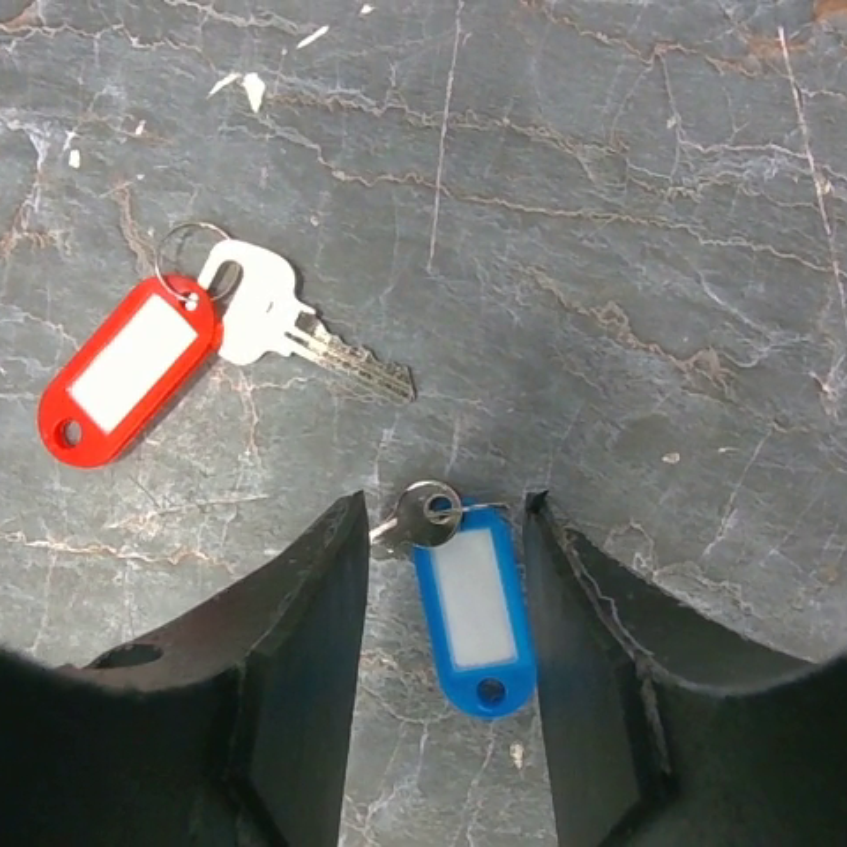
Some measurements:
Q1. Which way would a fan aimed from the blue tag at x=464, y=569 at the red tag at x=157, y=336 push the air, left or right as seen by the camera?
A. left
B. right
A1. A. left

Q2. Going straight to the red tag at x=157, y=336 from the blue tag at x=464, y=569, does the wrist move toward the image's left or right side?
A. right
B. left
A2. B. left

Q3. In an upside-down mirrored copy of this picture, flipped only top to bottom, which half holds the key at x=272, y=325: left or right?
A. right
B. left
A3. B. left

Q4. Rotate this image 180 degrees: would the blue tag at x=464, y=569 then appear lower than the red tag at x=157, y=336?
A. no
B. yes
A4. A. no

